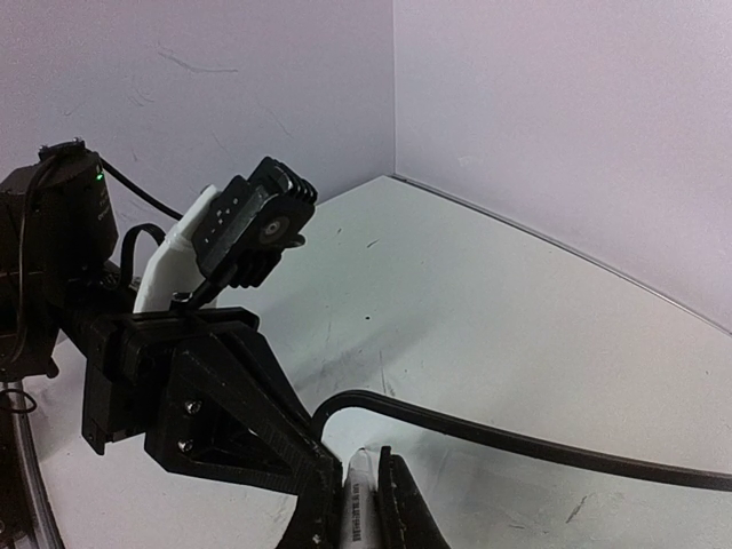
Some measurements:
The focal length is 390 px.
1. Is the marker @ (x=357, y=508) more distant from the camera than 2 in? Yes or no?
Yes.
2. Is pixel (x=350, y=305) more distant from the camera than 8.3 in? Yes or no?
Yes.
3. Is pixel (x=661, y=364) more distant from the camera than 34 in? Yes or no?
No.
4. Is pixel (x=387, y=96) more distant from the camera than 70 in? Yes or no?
No.
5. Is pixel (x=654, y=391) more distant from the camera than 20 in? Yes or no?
No.
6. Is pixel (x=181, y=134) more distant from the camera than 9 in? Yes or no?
Yes.
